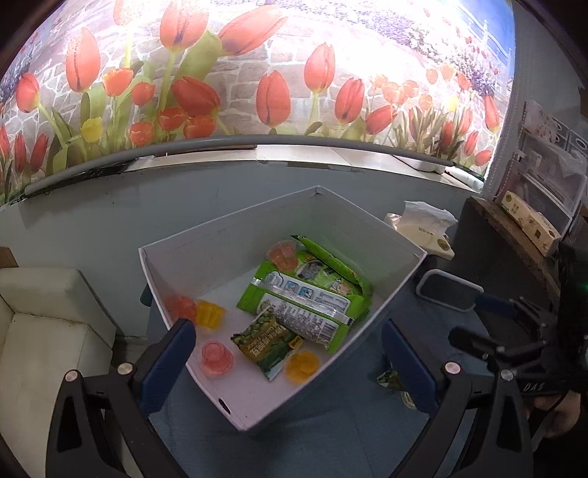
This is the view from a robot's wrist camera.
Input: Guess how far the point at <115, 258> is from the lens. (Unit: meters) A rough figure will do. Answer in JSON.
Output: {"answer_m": 0.47}
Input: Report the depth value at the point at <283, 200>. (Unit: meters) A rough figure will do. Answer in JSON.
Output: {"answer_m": 0.32}
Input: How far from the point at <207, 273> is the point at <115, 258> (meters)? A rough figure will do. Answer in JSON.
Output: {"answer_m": 0.39}
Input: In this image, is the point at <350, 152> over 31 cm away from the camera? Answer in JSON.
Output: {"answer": true}
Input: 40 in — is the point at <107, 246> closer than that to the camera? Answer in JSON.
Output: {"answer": true}
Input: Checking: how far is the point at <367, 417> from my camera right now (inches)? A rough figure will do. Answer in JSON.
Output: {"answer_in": 8}
